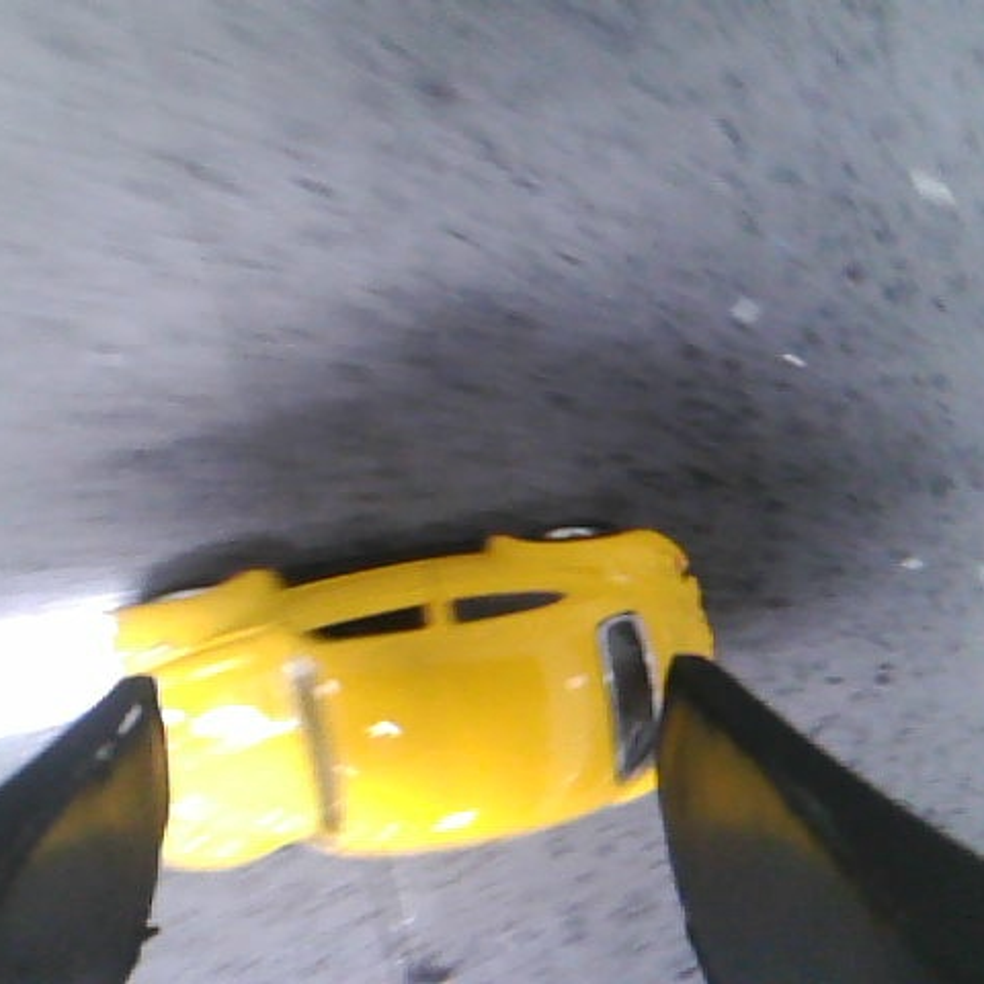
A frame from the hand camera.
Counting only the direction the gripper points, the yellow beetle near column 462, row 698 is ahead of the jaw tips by 26 mm.
